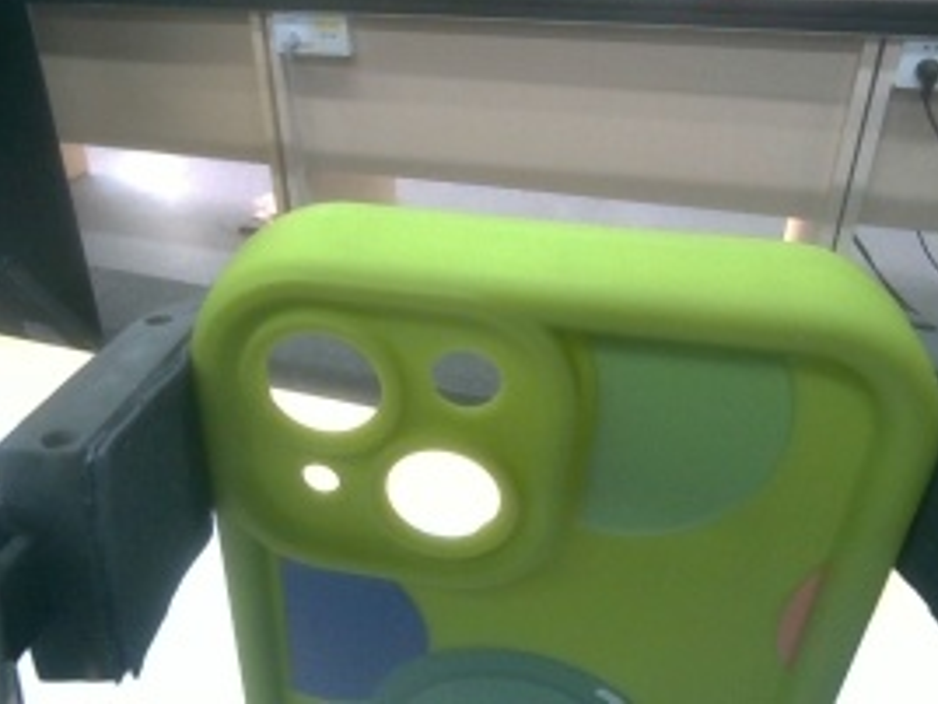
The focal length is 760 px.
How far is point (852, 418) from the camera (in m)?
0.077
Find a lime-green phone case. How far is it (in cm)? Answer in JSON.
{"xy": [586, 520], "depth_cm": 8.5}
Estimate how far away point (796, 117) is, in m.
1.419
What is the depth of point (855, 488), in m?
0.080
